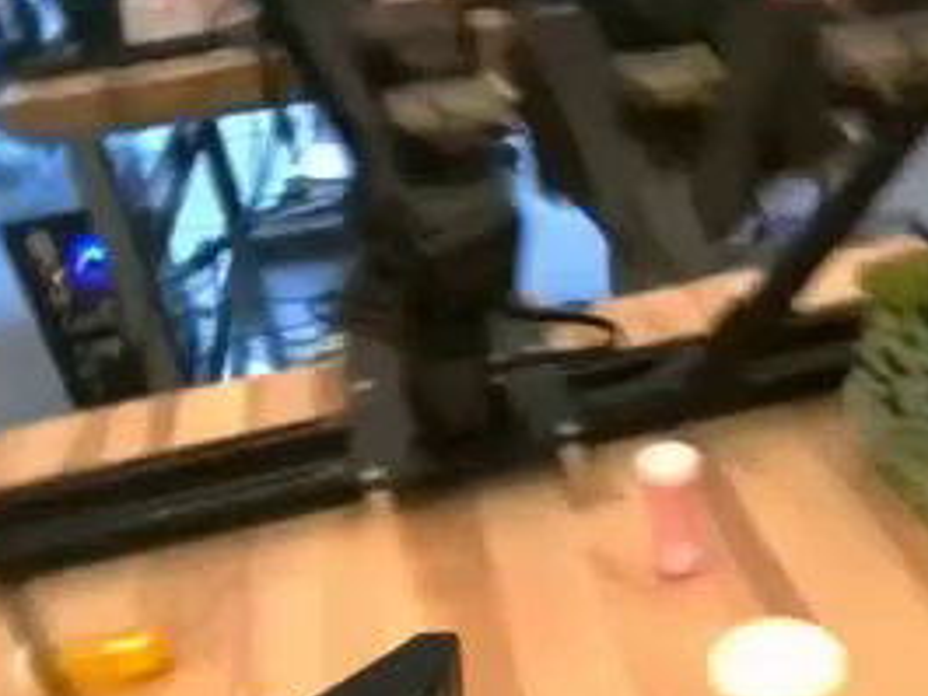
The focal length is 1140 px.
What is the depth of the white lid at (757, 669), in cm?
38.6
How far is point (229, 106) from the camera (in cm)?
173.6
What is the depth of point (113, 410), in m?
0.753
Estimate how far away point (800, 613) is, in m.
0.510
